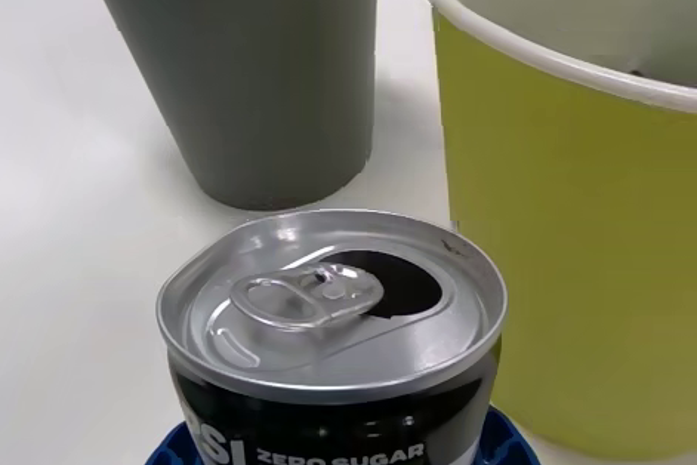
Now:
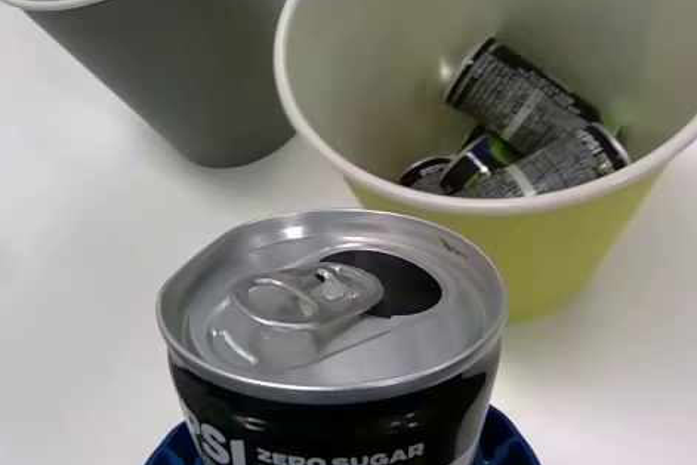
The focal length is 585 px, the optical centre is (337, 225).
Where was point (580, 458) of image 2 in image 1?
out of view
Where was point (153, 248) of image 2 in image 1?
[133, 284]
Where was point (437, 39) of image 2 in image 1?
hidden
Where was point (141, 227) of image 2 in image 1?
[125, 259]
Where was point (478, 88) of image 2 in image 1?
hidden
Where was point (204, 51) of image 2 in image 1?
[274, 31]
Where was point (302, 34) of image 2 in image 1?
out of view
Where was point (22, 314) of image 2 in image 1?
out of view
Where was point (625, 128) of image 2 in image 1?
out of view
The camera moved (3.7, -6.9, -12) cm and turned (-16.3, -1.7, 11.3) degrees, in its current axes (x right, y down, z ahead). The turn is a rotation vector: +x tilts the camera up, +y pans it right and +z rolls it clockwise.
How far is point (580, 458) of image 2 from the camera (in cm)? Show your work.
In image 1: out of view, so can't triangulate
Depth by eye ≈ 37.1 cm
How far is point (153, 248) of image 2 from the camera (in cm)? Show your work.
In image 1: (133, 284)
Lens distortion: small
Corrected for the turn = (133, 284) rotated by (16.3, 1.7, -11.3) degrees = (151, 155)
Disparity in y = 155 - 248 = -93 px
Pixels from centre = 155 - 225 = -70 px
Depth = (focal length * move down - pixels from centre * move ahead) / disparity = (585 * (-6.9) - (-70) * (-12)) / (-93) = (-4036.5 - 840) / (-93) = -4876.5 / (-93) = 52.4 cm
